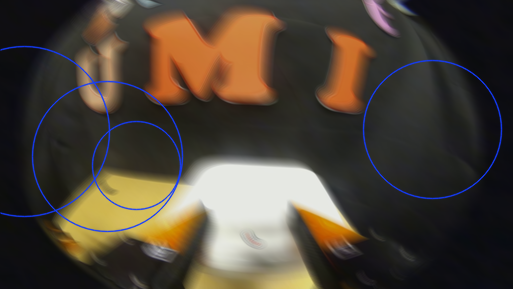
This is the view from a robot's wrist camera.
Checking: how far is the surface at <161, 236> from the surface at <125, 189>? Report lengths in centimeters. 60.8 cm
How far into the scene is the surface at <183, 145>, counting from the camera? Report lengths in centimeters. Its depth is about 45.8 cm.
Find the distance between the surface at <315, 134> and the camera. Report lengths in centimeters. Roughly 48.2 cm from the viewpoint.
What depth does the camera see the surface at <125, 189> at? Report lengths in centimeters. About 44.8 cm.
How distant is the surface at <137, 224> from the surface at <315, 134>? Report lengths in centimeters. The distance is about 66.0 cm.
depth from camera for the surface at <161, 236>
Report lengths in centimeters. That's 7.9 cm.
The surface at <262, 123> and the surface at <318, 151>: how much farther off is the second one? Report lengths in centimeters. Approximately 8.5 cm.
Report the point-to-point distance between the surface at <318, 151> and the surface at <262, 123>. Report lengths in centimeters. Roughly 24.1 cm.
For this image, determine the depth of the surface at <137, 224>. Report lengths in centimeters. Around 32.1 cm.
